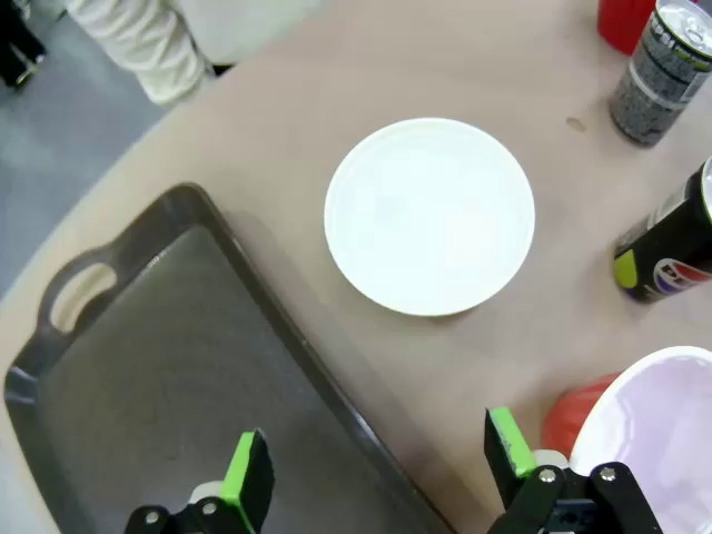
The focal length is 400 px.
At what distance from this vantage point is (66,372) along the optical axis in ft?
0.816

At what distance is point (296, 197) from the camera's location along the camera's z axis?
0.865 ft

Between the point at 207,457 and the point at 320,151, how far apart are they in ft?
0.708

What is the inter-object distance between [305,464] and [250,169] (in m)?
0.199

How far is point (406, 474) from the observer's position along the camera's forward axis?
0.694ft

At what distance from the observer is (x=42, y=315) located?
0.861 ft

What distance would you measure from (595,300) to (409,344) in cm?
13.2

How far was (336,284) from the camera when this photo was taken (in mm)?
247

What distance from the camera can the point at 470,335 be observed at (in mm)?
236

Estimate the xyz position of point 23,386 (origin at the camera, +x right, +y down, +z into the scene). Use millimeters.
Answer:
(-270, 93, 251)

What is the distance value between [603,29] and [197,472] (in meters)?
0.490

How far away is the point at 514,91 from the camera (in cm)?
27.3

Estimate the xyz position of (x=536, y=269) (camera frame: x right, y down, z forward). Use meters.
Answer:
(0.124, -0.004, 0.244)

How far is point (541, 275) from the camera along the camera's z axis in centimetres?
24.3

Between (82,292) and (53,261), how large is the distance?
0.047 metres

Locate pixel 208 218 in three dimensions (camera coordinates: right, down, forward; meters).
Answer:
(-0.093, -0.038, 0.259)

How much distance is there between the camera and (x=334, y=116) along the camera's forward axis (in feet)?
0.905

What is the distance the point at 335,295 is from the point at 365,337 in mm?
32
